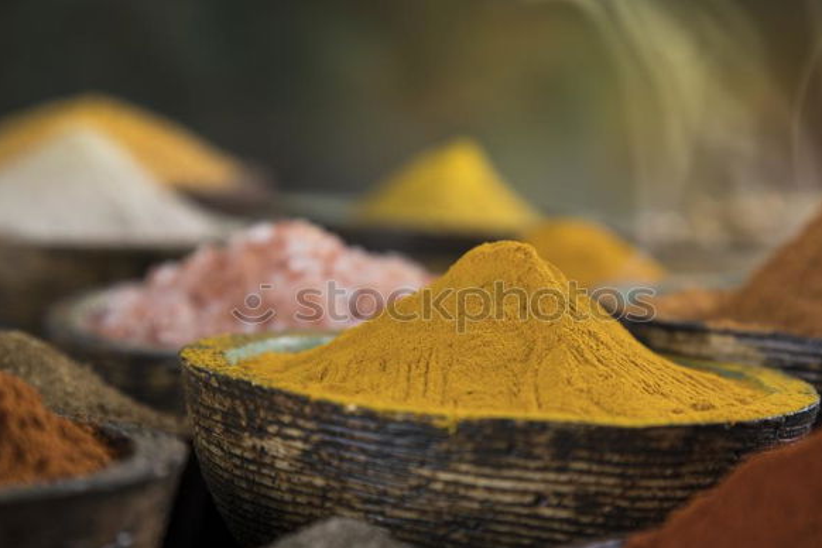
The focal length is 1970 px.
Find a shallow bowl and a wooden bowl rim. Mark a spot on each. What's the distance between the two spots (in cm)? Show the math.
Shallow bowl: at (447, 471), depth ~ 37.5 cm
Wooden bowl rim: at (462, 423), depth ~ 37.2 cm
Gap across the image ~ 1.0 cm
Depth gap = 37.5 - 37.2 = 0.3 cm
Distance = sqrt(gap across the image**2 + depth gap**2) = sqrt(1.0**2 + 0.3**2) = 1.0 cm
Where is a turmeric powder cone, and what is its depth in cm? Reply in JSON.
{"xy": [516, 356], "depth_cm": 40.2}
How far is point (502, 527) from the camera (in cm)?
37.7
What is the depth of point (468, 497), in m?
0.38
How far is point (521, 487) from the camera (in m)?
0.37
